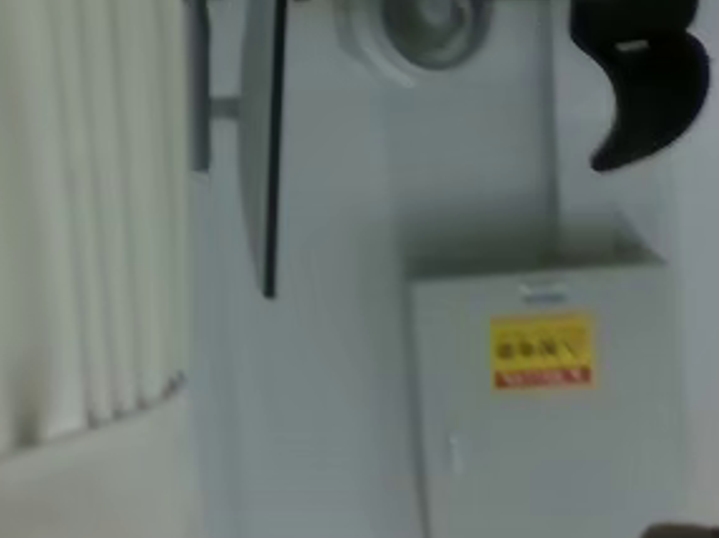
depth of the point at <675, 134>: 3.10 m
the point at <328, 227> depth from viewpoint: 3.85 m
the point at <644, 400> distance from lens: 3.95 m
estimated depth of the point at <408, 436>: 3.96 m
